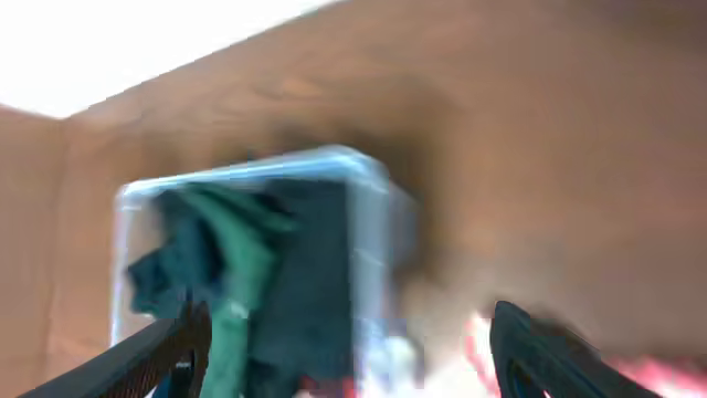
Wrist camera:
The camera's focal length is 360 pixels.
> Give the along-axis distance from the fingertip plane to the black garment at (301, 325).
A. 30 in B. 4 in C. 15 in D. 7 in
D
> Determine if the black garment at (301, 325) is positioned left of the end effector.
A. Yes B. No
A
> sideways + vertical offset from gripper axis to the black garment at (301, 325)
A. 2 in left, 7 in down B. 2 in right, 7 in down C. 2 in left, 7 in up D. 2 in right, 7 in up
A
